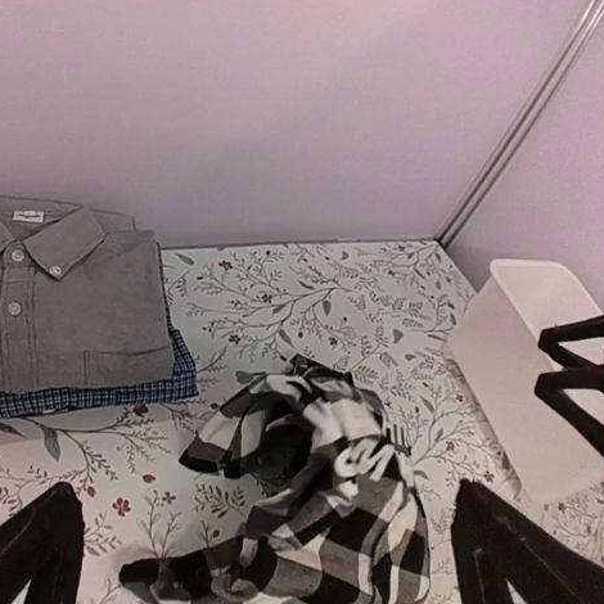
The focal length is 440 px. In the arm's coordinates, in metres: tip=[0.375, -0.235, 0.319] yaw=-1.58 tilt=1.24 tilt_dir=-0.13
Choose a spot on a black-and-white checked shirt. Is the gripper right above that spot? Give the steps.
Black-and-white checked shirt: at (339, 533)
Going straight down, the gripper lands at: (143, 591)
Gap right in the image ≈ 0.145 m
Gap up in the image ≈ 0.050 m
Image right, in the arm's axes = (cos(yaw), sin(yaw)) = (cos(-1.58), sin(-1.58)) = (-0.009, -1.000)
Image up, in the arm's axes = (-sin(yaw), cos(yaw)) = (1.000, -0.009)
Move = gap right × image right + gap up × image up = 0.145 × (-0.009, -1.000) + 0.050 × (1.000, -0.009) = (0.049, -0.145) m
New position = tip + move = (0.375, -0.235) + (0.049, -0.145) = (0.424, -0.380) m
Distance to move = √(0.049² + (-0.145)²) = 0.153 m
Lined up (within 0.02 m)? 0.153 ≥ 0.02, so no
